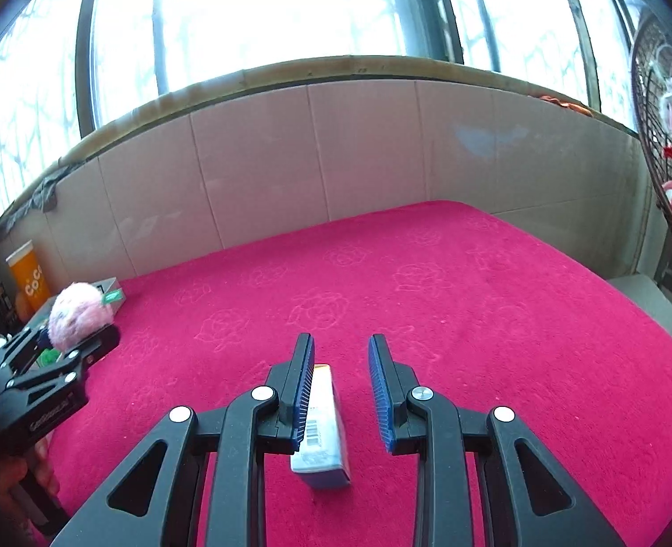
Operator: Work out which of the surface at (192, 143) and the surface at (411, 319) is closer to the camera.
A: the surface at (192, 143) B: the surface at (411, 319)
Robot: B
Operator: what depth is the surface at (510, 292) at
A: 14.1 inches B: 3.9 inches C: 6.0 inches D: 9.2 inches
Robot: D
Operator: At what distance from the camera does the surface at (281, 468) appear?
A: 5.2 inches B: 3.0 inches
Robot: A
Operator: What's farther from the viewpoint: the surface at (360, 219) or the surface at (142, 435)?
A: the surface at (142, 435) B: the surface at (360, 219)
Robot: B
Operator: How far is the surface at (439, 219) to the surface at (192, 143)?
A: 2.7 inches B: 9.0 inches C: 16.5 inches D: 4.9 inches
Robot: C
Operator: What depth would a depth sensor at the camera report for the surface at (439, 219)?
A: 31.7 inches B: 16.3 inches
Robot: B
